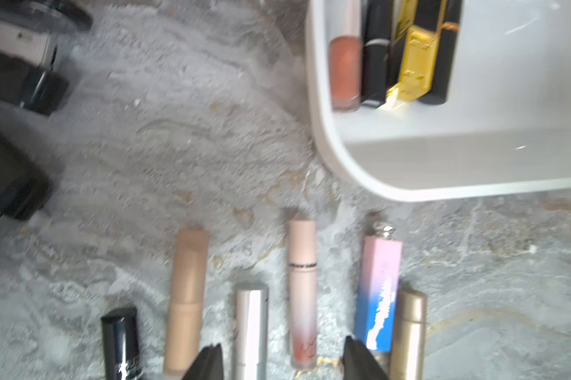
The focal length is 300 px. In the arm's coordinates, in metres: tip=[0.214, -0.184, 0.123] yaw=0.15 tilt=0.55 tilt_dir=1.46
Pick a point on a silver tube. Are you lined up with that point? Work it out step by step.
Silver tube: pixel (250, 331)
Going straight down, the gripper lands at: (257, 276)
Gap right in the image: about -0.005 m
Gap up in the image: about -0.028 m
Image right, in the arm's axes = (cos(yaw), sin(yaw)) = (cos(0.15), sin(0.15)) = (0.989, 0.149)
Image up, in the arm's axes = (-sin(yaw), cos(yaw)) = (-0.149, 0.989)
Move = gap right * image right + gap up * image up = -0.005 * (0.989, 0.149) + (-0.028) * (-0.149, 0.989) = (-0.001, -0.028) m
Goal = tip + move = (0.214, -0.184) + (-0.001, -0.028) = (0.213, -0.212) m
Length of the move = sqrt((-0.001)^2 + (-0.028)^2) = 0.028 m
Lined up (within 0.02 m)? 0.028 >= 0.02, so no
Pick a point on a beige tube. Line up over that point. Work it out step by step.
Beige tube: pixel (191, 256)
Going straight down, the gripper lands at: (257, 276)
Gap right in the image: about -0.042 m
Gap up in the image: about 0.016 m
Image right, in the arm's axes = (cos(yaw), sin(yaw)) = (cos(0.15), sin(0.15)) = (0.989, 0.149)
Image up, in the arm's axes = (-sin(yaw), cos(yaw)) = (-0.149, 0.989)
Move = gap right * image right + gap up * image up = -0.042 * (0.989, 0.149) + 0.016 * (-0.149, 0.989) = (-0.044, 0.010) m
Goal = tip + move = (0.214, -0.184) + (-0.044, 0.010) = (0.170, -0.174) m
Length of the move = sqrt((-0.044)^2 + 0.010^2) = 0.045 m
Lined up before moving (within 0.02 m)? 0.045 >= 0.02, so no
